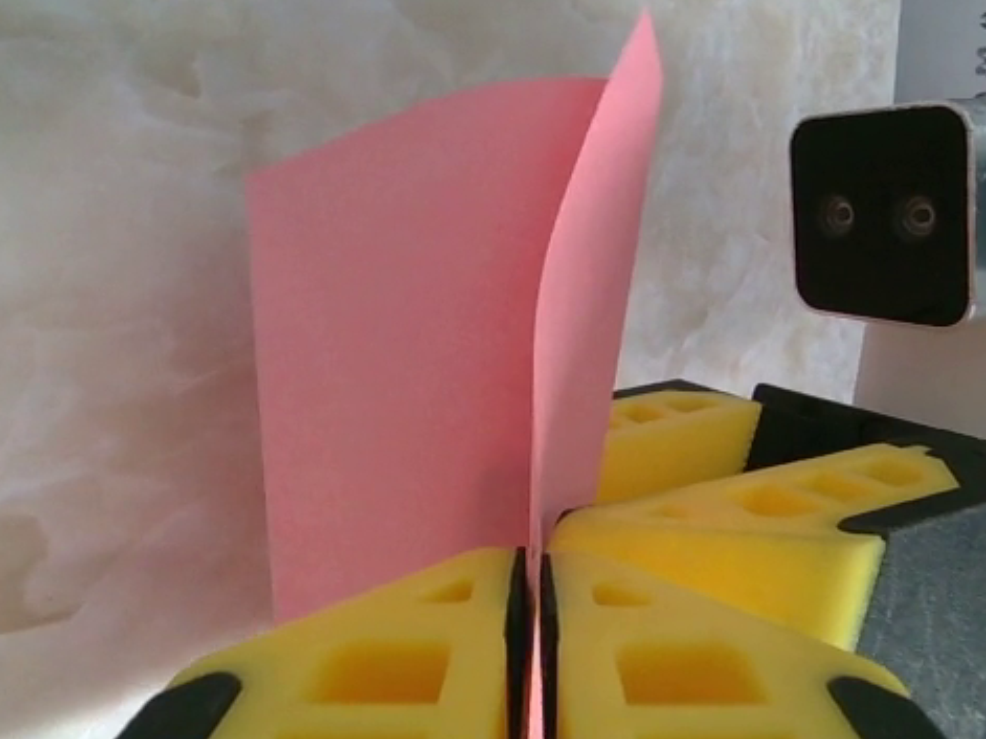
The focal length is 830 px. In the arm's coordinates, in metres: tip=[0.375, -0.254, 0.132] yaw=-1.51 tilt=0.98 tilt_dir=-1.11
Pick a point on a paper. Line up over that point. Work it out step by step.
Paper: at (446, 250)
Spot straight below the gripper: (65, 418)
Error right in the picture ≈ 0.019 m
Error up in the picture ≈ 0.037 m
Picture right, in the arm's axes = (cos(yaw), sin(yaw)) = (cos(-1.51), sin(-1.51)) = (0.061, -0.998)
Picture up, in the arm's axes = (-sin(yaw), cos(yaw)) = (0.998, 0.061)
Move = error right × picture right + error up × picture up = 0.019 × (0.061, -0.998) + 0.037 × (0.998, 0.061) = (0.038, -0.017) m
Target = tip + move = (0.375, -0.254) + (0.038, -0.017) = (0.413, -0.271) m
Length of the move = √(0.038² + (-0.017)²) = 0.042 m
Lined up to begin with (within 0.02 m)? 0.042 ≥ 0.02, so no
